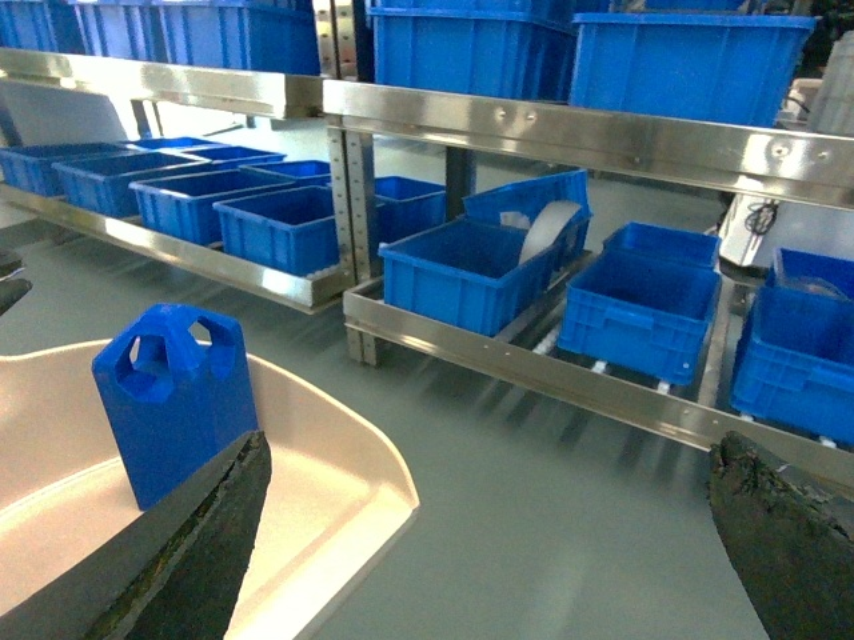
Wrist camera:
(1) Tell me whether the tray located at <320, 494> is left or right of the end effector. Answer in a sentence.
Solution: For alignment with the tray located at <320, 494>, the direction of travel is left.
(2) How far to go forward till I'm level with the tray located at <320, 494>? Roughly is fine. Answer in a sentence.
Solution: To be level with the tray located at <320, 494>, the gripper must still advance 4 inches.
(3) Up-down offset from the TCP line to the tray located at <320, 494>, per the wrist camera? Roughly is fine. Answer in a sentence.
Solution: From the hand camera's perspective, the tray located at <320, 494> is offset from the gripper centerline by 5 inches down.
